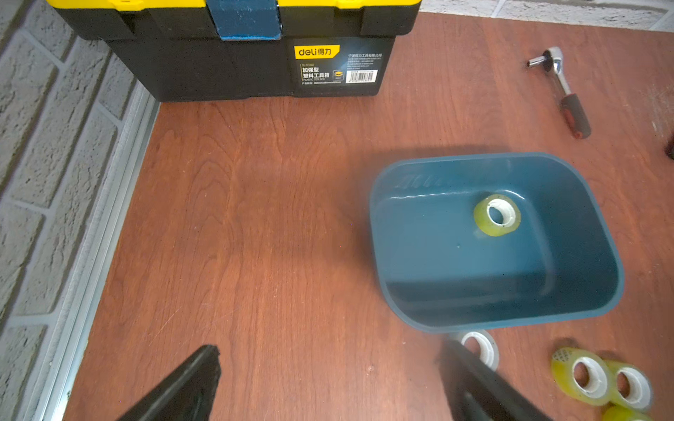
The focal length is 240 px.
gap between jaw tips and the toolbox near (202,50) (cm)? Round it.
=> Around 33 centimeters to the toolbox near (202,50).
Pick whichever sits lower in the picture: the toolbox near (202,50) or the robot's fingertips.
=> The robot's fingertips are lower in the picture.
